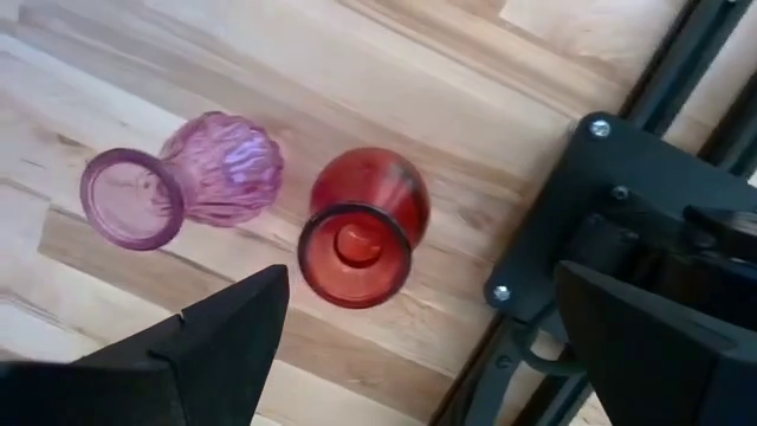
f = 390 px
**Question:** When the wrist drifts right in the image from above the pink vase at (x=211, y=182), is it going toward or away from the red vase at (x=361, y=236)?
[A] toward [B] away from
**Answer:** [A] toward

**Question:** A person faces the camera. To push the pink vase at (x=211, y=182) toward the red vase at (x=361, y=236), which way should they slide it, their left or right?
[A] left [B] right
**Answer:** [A] left

